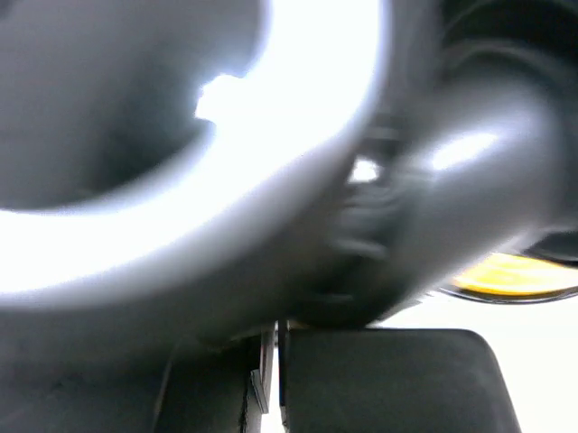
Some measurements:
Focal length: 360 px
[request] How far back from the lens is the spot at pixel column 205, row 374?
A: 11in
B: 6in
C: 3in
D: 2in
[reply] D
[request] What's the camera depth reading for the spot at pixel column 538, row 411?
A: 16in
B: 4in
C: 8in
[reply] C
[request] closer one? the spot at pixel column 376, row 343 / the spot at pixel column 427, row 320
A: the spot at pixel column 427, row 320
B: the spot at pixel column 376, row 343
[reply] B
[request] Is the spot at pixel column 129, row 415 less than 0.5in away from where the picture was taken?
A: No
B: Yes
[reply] A
